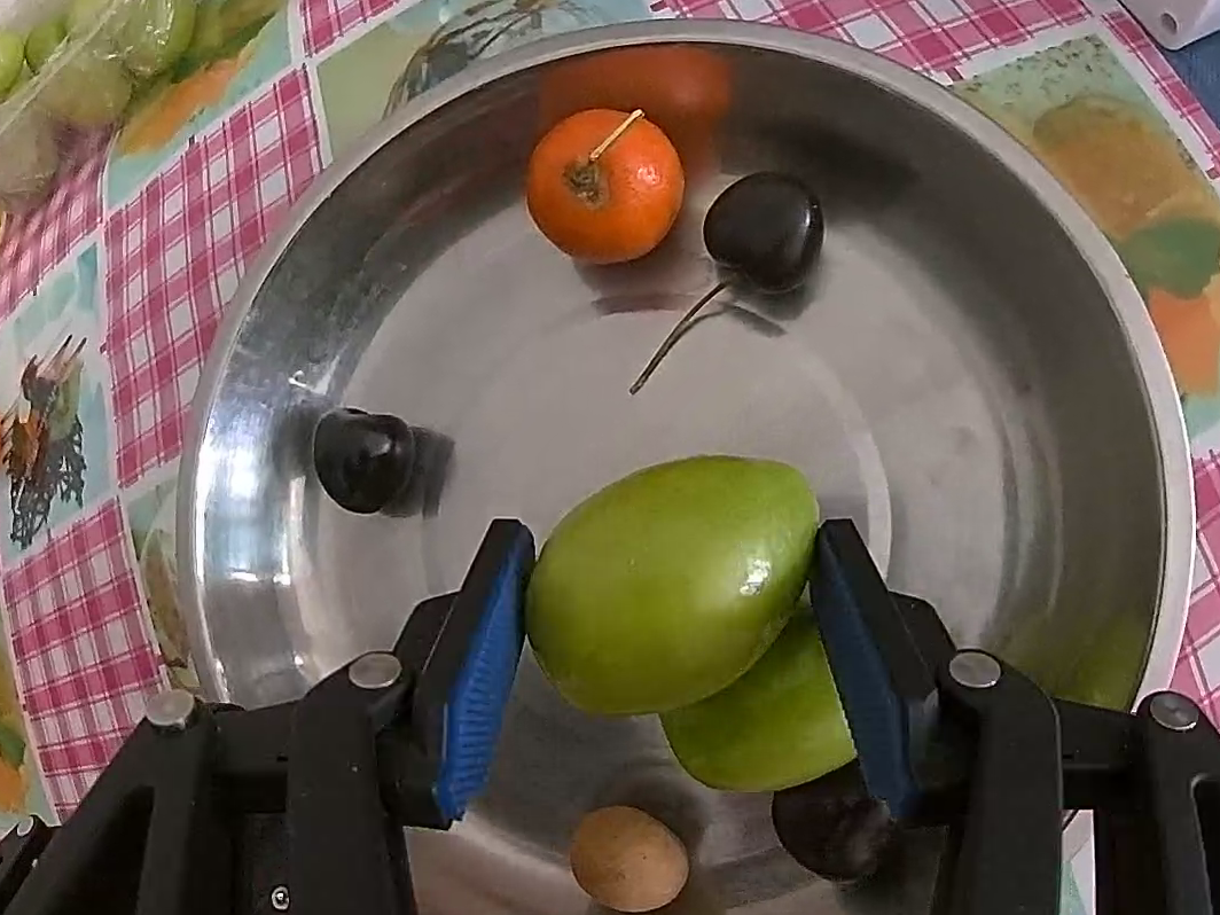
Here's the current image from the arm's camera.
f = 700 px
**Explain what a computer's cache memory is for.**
Cache memory keeps frequently used data close to the processor so it can be accessed faster.

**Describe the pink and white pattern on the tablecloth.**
A checked, plaid-like pattern

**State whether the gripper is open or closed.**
Partly open, around a green fruit

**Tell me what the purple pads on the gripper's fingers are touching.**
The gripper's pads are blue, not purple, and they are on either side of a green fruit.

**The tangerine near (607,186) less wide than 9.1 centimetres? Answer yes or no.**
Yes

